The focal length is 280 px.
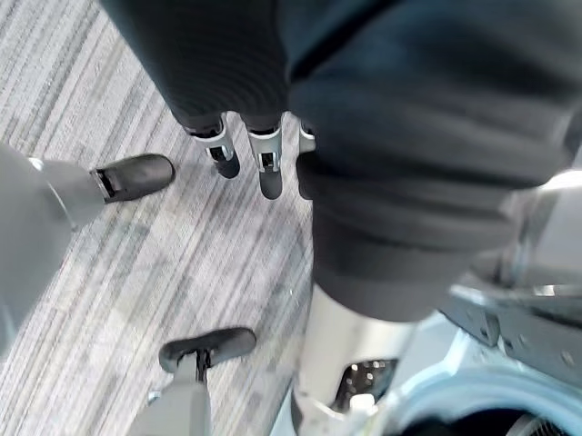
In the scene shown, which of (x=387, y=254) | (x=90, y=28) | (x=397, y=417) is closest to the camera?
(x=387, y=254)

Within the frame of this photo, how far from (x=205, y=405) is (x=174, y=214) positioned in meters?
0.33

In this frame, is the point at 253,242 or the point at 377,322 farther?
the point at 253,242

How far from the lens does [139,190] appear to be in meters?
0.49

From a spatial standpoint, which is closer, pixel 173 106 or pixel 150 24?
pixel 150 24

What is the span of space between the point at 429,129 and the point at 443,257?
0.03m

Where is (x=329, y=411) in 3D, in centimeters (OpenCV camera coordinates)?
(1.3, 7.4, 12.0)

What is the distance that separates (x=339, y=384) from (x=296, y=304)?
0.56 m

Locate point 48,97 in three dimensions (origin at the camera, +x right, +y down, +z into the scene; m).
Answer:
(-0.419, -0.231, 0.473)

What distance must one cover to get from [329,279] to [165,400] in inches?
14.99

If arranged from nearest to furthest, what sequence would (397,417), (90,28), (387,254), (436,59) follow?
(436,59) → (387,254) → (397,417) → (90,28)

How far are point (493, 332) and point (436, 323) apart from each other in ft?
0.27

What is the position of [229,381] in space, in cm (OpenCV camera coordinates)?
(-14.8, 31.3, 61.2)

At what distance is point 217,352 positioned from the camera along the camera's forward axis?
528mm

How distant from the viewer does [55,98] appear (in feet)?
1.56

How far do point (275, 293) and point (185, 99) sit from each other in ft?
1.87

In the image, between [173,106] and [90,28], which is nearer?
[173,106]

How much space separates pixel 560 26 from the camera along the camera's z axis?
1.58 inches

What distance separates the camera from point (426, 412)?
0.36 meters

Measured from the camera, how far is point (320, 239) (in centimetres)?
7.9

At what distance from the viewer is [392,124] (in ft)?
0.17

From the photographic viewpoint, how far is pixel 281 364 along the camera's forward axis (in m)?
0.65

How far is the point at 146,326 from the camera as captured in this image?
1.854 ft
